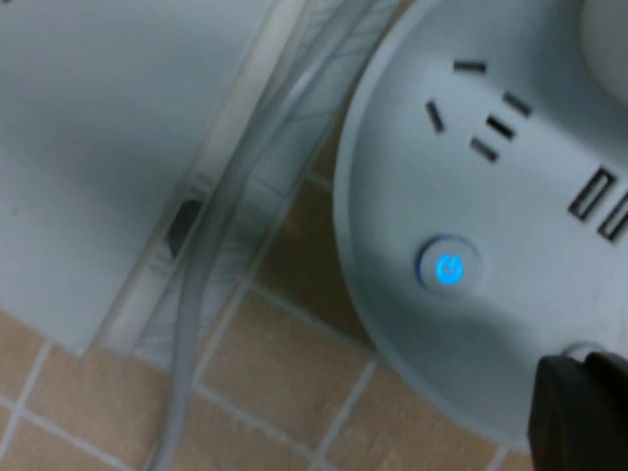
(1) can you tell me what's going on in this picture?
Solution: it's a close view from above of a rounded grey appliance on brown tiles, with a grey tube running over a pale box beside it and a dark gripper part poking in at the corner.
(2) Measure point (386, 47) to the small round blue-lit button near (449, 267), straight line. Tell me briefly.
Solution: Estimated: 5.7 cm.
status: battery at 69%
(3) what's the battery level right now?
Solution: the battery is at 69%.
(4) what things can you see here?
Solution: there's a round grey device with a power button, a grey hose or cable, a pale boxy object, a tiled surface and a dark gripper tip.
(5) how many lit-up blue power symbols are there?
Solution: there's just one.
